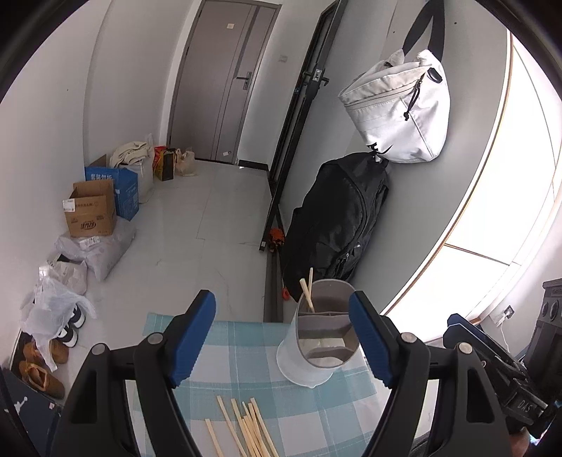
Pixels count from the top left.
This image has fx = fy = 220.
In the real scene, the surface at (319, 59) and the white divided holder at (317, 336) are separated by 97.3 cm, point to point.
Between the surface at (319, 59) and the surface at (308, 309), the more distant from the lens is the surface at (319, 59).
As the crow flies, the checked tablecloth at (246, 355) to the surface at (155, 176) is 181.9 cm.
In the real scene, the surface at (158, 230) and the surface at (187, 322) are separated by 127.0 cm, point to point.
